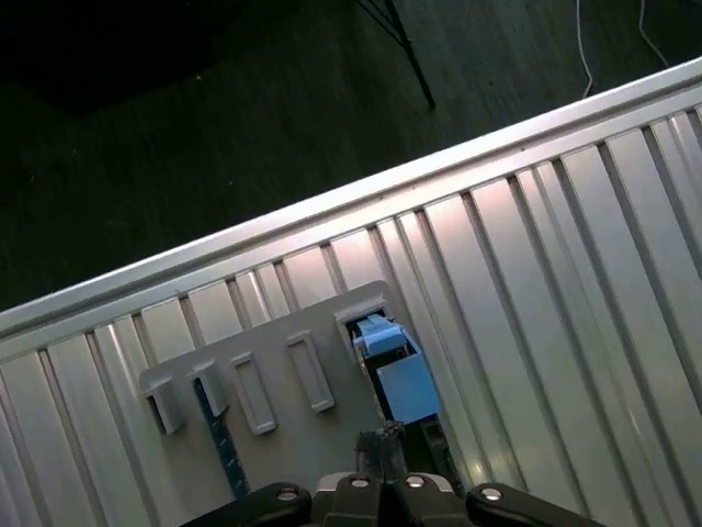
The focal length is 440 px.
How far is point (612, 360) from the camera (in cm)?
34.2
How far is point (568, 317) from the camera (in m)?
0.343
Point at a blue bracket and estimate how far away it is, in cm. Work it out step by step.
Location: (406, 379)
Edge pixels: (379, 377), (421, 354)
Apparent span = sqrt((421 - 379)^2 + (377 - 354)^2) = 48 px
Physical span: about 2.1 cm
Depth = focal length * physical span / apparent span = 440 * 2.1 / 48 = 19.2 cm
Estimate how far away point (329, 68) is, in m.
1.180
